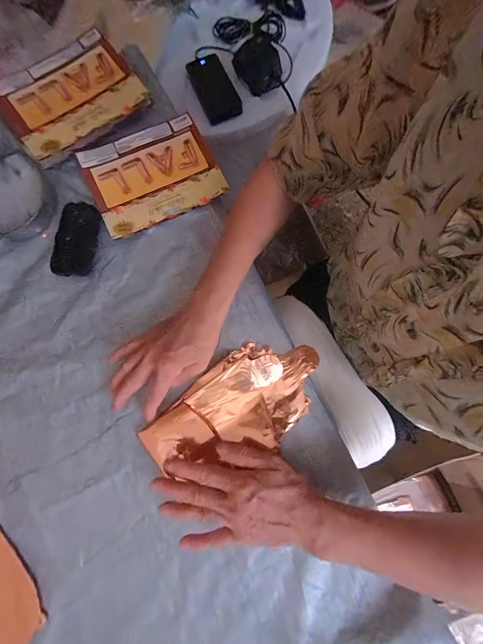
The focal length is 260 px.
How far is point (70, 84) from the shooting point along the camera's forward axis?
16.13 inches

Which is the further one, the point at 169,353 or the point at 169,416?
the point at 169,416

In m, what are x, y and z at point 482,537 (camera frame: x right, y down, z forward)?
(0.229, 0.205, 0.246)

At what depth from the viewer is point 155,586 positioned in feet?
1.04

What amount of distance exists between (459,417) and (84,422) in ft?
1.40

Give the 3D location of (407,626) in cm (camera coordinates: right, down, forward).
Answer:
(18.9, 34.6, 29.4)

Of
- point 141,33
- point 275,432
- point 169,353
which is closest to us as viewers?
point 169,353

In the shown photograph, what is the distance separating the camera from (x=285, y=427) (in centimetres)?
34.4

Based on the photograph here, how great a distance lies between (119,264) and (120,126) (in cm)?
22.3

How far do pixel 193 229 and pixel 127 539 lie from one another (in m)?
0.43

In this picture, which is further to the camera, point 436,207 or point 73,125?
point 73,125

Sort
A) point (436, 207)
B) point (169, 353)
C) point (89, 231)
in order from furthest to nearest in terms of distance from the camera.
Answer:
point (89, 231), point (169, 353), point (436, 207)

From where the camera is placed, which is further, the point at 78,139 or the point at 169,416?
the point at 78,139

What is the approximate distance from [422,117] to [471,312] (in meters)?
0.15

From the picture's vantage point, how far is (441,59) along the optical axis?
173 millimetres

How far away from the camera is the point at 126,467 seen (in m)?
0.34

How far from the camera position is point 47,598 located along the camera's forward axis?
0.31 meters

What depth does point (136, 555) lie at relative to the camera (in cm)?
32.3

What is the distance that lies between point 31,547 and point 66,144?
0.55 meters

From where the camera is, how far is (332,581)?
314 mm

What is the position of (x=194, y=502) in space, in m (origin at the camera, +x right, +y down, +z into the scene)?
(-0.053, 0.203, 0.291)

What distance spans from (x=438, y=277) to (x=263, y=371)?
22.1cm

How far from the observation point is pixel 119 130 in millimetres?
411
